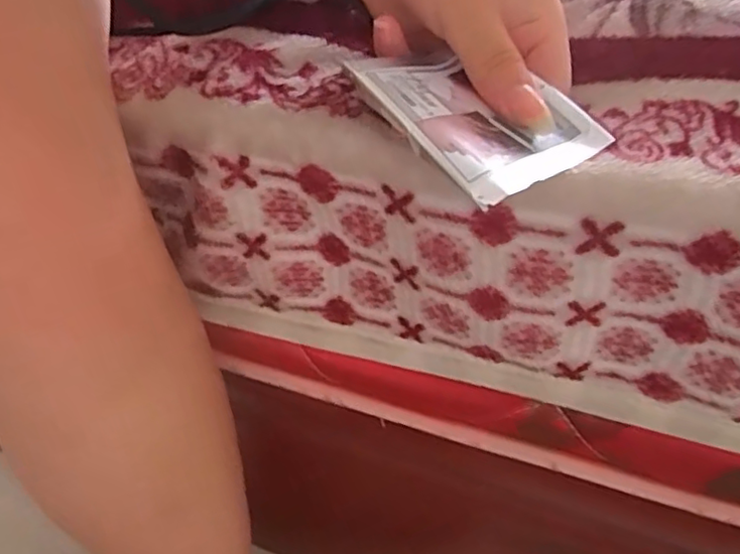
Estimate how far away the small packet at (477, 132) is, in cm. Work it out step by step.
Endpoints: (344, 62), (612, 142)
Real size ≈ 10.5 cm
Apparent size = sqrt((612 - 344)^2 + (142 - 62)^2) = 280 px
Focal length ≈ 650 px
Distance from the camera = focal length * real size / apparent size = 650 * 10.5 / 280 = 24.4 cm
